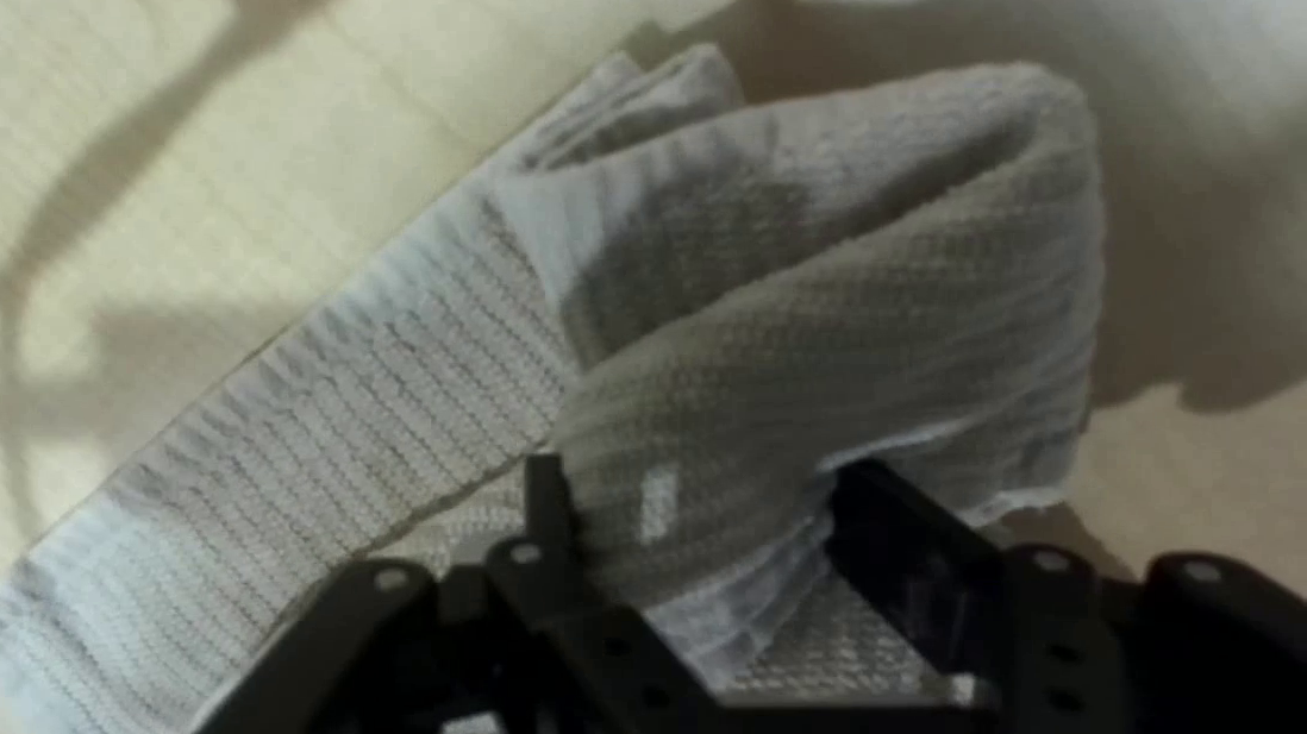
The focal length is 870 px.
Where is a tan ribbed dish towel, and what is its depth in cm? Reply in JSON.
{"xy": [727, 294], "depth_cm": 14.7}
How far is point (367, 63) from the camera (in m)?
0.167
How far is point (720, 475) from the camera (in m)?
0.142
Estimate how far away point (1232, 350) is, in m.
0.167
